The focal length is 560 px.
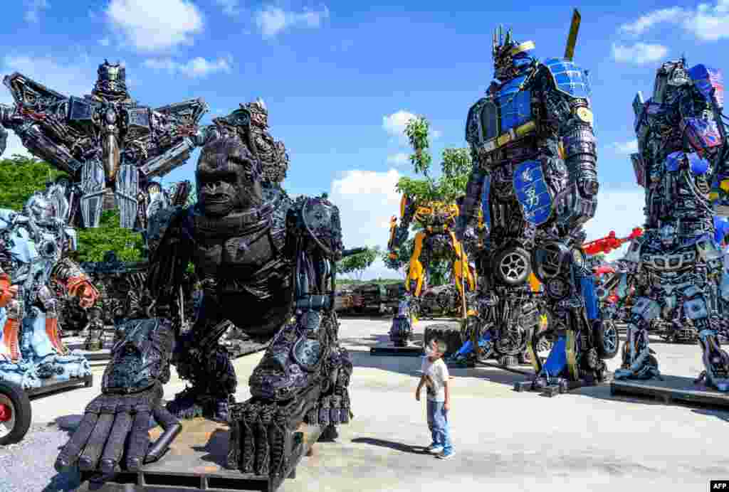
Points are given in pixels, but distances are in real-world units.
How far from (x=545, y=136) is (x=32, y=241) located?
8.01 metres

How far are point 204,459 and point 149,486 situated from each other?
1.25ft

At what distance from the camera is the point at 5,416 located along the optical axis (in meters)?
5.30

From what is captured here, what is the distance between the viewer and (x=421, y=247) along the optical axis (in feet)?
48.7

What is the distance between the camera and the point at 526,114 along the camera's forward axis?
9055mm

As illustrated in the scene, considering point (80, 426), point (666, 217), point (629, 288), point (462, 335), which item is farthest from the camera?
point (462, 335)

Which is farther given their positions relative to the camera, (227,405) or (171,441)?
(227,405)

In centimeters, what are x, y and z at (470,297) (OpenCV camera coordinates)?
(327, 159, 1716)

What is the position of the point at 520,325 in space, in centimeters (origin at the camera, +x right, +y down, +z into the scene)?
(300, 155, 1077)

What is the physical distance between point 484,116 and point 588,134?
257cm

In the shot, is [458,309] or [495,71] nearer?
[495,71]

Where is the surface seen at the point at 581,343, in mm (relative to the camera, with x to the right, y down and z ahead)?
(3288, 1480, 8438)

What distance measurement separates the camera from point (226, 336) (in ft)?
49.0

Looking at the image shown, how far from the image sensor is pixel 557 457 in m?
4.86

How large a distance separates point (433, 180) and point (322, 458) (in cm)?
3051

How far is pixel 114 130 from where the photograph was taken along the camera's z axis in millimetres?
10984

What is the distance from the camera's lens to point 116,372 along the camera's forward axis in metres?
3.88

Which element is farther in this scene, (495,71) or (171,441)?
(495,71)

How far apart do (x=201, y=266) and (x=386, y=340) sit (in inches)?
514

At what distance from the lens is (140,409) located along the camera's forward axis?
3699 millimetres

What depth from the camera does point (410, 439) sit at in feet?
17.9

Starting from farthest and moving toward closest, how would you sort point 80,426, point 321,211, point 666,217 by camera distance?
point 666,217 → point 321,211 → point 80,426

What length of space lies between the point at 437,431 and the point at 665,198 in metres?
5.45
